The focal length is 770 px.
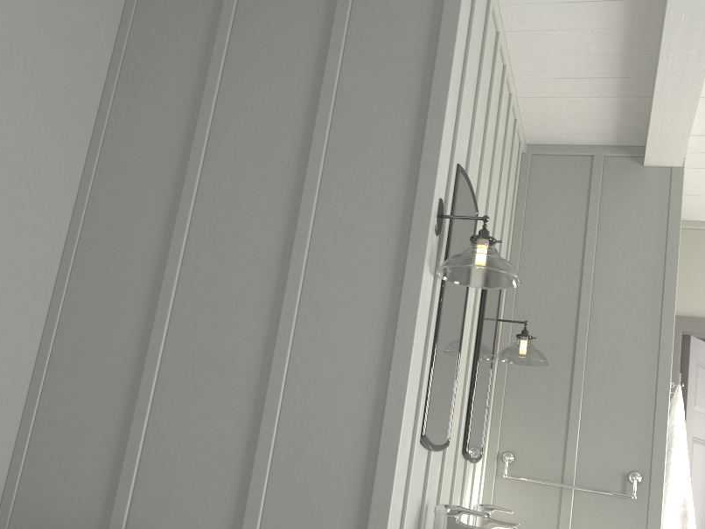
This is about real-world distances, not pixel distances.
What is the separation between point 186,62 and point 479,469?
211 cm

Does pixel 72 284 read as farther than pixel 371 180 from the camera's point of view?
Yes

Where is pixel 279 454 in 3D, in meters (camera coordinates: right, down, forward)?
(-0.20, 0.51, 2.06)

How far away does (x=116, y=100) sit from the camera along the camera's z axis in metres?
2.57

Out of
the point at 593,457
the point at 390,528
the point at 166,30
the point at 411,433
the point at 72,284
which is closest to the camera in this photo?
the point at 390,528

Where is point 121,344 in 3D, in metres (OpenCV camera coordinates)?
(-0.70, 0.24, 2.30)

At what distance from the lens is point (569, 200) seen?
3.85 meters

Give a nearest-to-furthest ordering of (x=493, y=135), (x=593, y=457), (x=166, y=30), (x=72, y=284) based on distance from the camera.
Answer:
1. (x=72, y=284)
2. (x=166, y=30)
3. (x=493, y=135)
4. (x=593, y=457)

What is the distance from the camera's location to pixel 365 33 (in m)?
2.36

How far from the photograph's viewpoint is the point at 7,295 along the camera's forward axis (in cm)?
223

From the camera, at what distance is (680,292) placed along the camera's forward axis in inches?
179

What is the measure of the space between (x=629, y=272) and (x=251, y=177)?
2106 millimetres

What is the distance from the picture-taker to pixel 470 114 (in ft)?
8.46

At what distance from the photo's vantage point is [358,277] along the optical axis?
2.14 metres

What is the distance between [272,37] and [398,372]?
1155 millimetres

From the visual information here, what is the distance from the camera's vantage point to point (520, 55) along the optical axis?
3173 millimetres

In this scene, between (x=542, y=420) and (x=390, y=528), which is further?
(x=542, y=420)

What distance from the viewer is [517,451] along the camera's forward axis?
11.8 feet

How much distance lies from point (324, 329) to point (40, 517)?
1009 mm

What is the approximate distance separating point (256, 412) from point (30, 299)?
0.81 meters

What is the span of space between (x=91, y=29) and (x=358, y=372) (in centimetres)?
144

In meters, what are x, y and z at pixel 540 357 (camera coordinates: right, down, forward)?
(0.81, 0.40, 3.35)

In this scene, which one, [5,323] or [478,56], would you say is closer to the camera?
[5,323]
